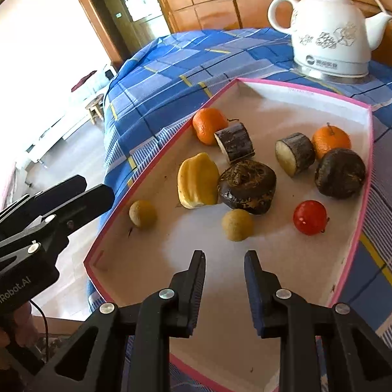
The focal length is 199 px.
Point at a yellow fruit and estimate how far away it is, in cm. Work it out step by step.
Pixel: (197, 181)
Edges: (195, 155), (200, 206)
Apparent size = √((200 − 195)² + (206 − 155)²) = 51 px
True size ≈ 4.6 cm
Distance from the camera = focal length × true size / apparent size = 199 × 4.6 / 51 = 17.9 cm
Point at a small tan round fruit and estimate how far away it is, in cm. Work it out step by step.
Pixel: (237, 225)
Edges: (235, 209), (241, 241)
Apparent size = √((241 − 235)² + (241 − 209)²) = 33 px
True size ≈ 2.4 cm
Distance from the camera = focal length × true size / apparent size = 199 × 2.4 / 33 = 14.5 cm
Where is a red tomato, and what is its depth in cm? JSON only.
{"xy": [310, 217], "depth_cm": 13.0}
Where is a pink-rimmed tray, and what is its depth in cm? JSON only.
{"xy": [366, 184], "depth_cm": 12.6}
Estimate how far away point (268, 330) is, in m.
0.063
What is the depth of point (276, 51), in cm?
33.3
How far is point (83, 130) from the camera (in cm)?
171.5
